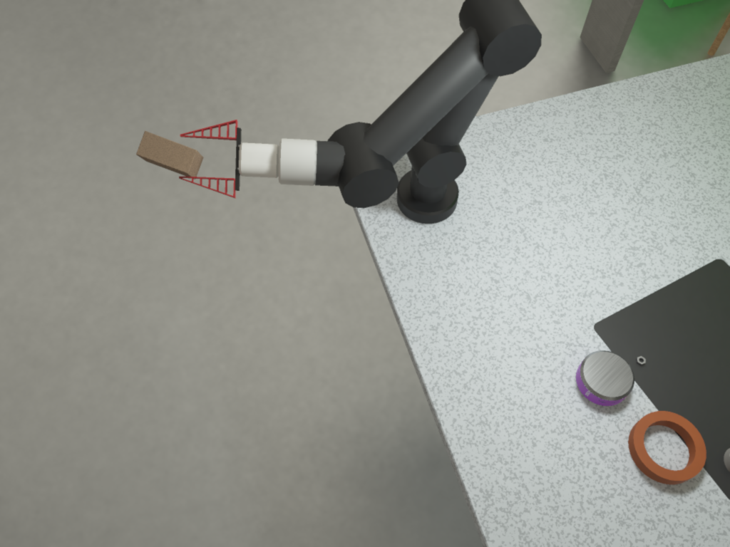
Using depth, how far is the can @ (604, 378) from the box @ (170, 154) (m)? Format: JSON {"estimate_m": 0.747}
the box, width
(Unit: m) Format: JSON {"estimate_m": 0.041}
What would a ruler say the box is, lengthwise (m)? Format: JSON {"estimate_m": 0.089}
